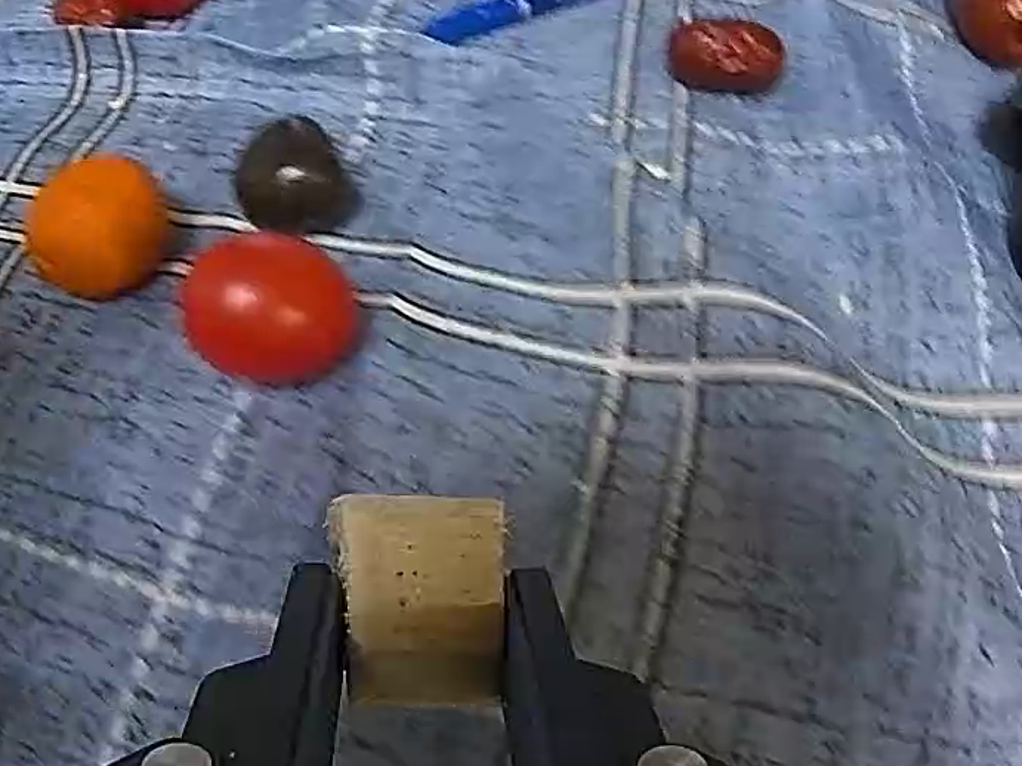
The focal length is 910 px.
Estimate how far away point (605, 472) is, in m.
0.158
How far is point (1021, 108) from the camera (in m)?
0.186
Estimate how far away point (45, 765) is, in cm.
13.2
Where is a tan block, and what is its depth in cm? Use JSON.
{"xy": [420, 592], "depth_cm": 10.9}
